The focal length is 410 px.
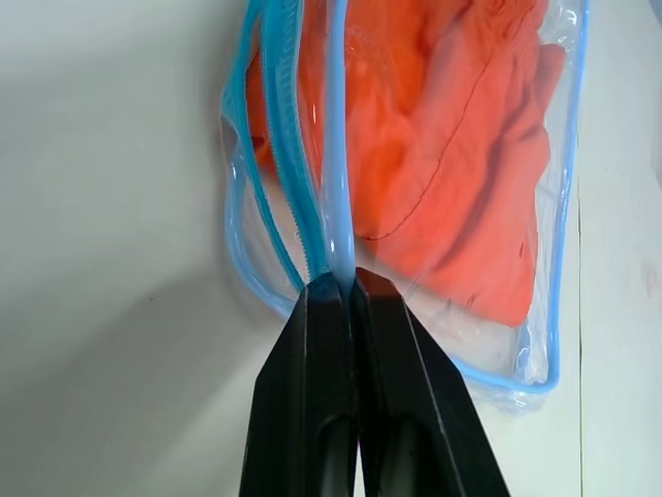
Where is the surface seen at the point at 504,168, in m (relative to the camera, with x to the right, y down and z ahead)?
(0.089, -0.040, 0.203)

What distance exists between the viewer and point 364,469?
69 millimetres

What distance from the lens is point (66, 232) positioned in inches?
3.79

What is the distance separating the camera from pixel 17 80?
95mm

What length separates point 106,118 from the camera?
106 millimetres

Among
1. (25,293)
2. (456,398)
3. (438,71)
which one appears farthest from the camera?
(438,71)

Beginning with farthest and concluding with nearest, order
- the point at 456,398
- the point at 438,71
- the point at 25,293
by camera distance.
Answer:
the point at 438,71 > the point at 25,293 > the point at 456,398

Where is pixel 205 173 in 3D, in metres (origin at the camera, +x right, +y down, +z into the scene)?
(-0.035, -0.022, 0.119)

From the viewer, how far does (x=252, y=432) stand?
0.193ft

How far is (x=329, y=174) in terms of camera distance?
3.77 inches

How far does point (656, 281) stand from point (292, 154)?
444mm

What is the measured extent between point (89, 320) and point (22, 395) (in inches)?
0.77

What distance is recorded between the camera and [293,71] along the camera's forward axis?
0.100m

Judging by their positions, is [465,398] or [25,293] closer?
[465,398]

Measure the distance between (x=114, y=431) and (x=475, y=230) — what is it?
0.505ft

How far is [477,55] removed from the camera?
19.3cm

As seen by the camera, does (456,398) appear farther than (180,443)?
No

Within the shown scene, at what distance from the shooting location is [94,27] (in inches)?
4.26

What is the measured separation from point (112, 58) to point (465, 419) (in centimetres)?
12.1

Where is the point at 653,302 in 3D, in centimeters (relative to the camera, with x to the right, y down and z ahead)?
(30.0, 4.9, 36.8)

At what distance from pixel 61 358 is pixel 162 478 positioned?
1.50 inches

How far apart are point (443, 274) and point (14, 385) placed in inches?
5.63

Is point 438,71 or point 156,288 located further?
point 438,71
